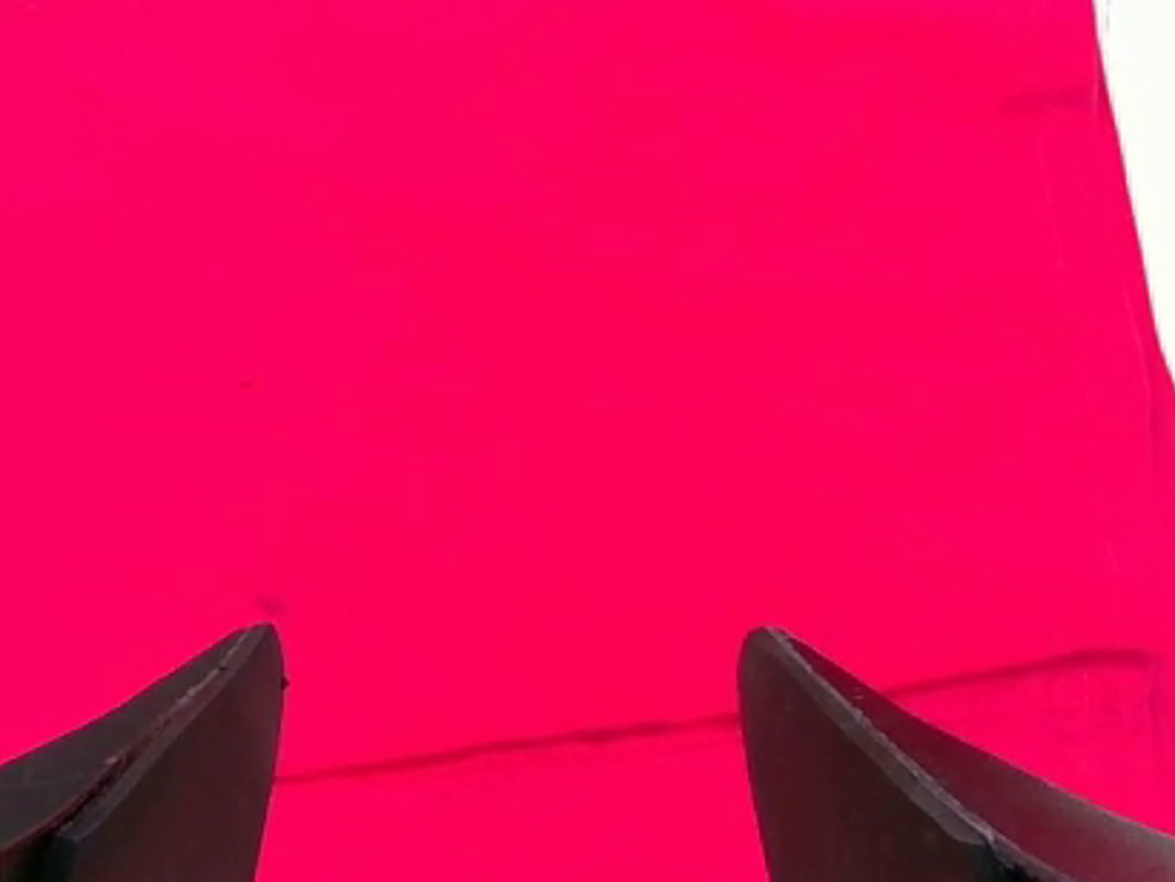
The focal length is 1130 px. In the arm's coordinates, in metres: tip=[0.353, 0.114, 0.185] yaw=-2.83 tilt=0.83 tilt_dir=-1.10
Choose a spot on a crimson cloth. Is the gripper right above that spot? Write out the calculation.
Crimson cloth: pixel (525, 279)
Going straight down, the gripper lands at: (619, 545)
Error right in the image ≈ -0.026 m
Error up in the image ≈ 0.075 m
Image right, in the arm's axes = (cos(yaw), sin(yaw)) = (cos(-2.83), sin(-2.83)) = (-0.952, -0.307)
Image up, in the arm's axes = (-sin(yaw), cos(yaw)) = (0.307, -0.952)
Move = error right × image right + error up × image up = -0.026 × (-0.952, -0.307) + 0.075 × (0.307, -0.952) = (0.048, -0.063) m
New position = tip + move = (0.353, 0.114) + (0.048, -0.063) = (0.401, 0.051) m
Distance to move = √(0.048² + (-0.063)²) = 0.079 m
Lined up (within 0.02 m)? 0.079 ≥ 0.02, so no
